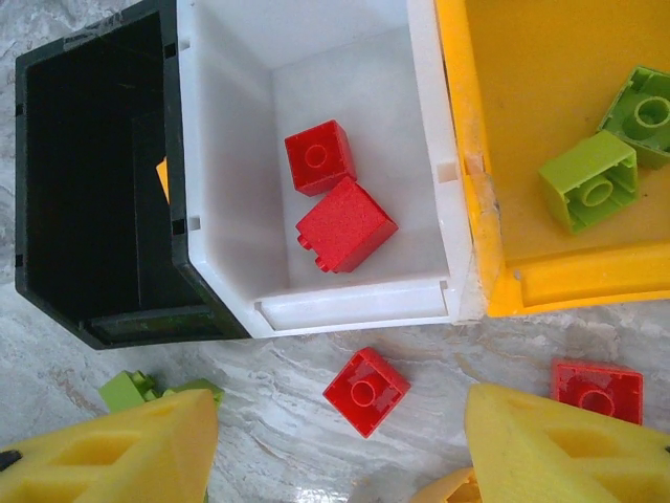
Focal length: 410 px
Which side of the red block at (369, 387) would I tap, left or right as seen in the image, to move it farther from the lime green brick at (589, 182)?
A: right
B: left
A
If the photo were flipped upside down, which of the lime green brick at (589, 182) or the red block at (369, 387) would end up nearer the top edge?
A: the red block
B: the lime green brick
A
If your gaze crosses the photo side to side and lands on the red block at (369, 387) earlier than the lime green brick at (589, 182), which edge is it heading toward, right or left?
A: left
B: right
B
